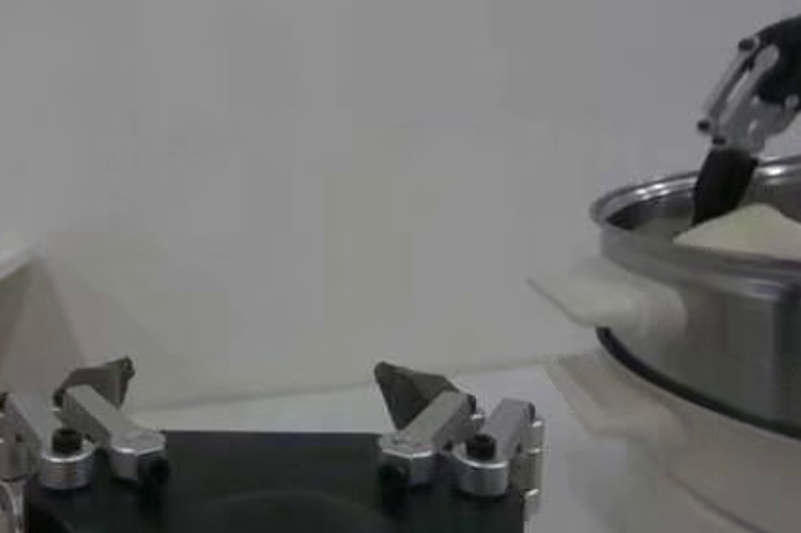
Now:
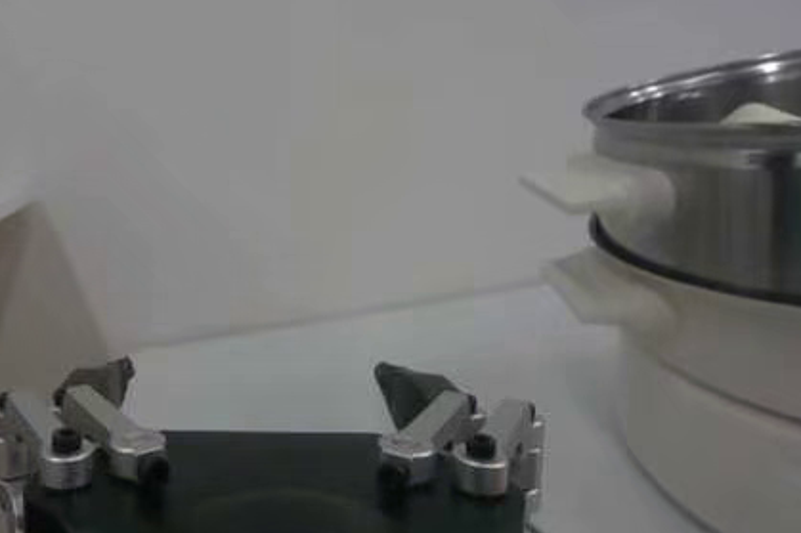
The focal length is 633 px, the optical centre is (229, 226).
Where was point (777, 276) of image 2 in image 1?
[785, 405]
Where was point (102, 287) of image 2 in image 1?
[100, 346]
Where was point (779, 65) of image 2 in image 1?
[782, 169]
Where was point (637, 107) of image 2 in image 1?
[644, 204]
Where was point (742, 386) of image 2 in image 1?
[755, 513]
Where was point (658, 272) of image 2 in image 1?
[666, 387]
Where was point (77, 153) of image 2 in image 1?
[81, 211]
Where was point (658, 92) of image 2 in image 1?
[664, 190]
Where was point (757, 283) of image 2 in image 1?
[766, 411]
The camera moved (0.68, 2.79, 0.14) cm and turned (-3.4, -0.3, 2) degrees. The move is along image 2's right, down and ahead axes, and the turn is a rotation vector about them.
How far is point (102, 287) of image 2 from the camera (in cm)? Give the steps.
Match in image 1: (100, 346)
Lens distortion: small
With the camera's turn undone = (100, 346) rotated by (3.4, 0.3, -2) degrees = (108, 312)
Parallax in y = 312 - 287 = 25 px
Pixels from centre = 312 - 226 = 86 px
Depth = (focal length * move down - pixels from centre * move ahead) / parallax = (633 * 2.79 - 86 * 0.14) / 25 = (1766.07 - 12.04) / 25 = 1754.03 / 25 = 70.2 cm
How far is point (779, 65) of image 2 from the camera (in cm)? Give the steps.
Match in image 1: (782, 169)
Lens distortion: small
With the camera's turn undone = (782, 169) rotated by (3.4, 0.3, -2) degrees = (789, 111)
Parallax in y = 111 - 65 = 46 px
Pixels from centre = 111 - 226 = -115 px
Depth = (focal length * move down - pixels from centre * move ahead) / parallax = (633 * 2.79 - (-115) * 0.14) / 46 = (1766.07 - (-16.1)) / 46 = 1782.17 / 46 = 38.7 cm
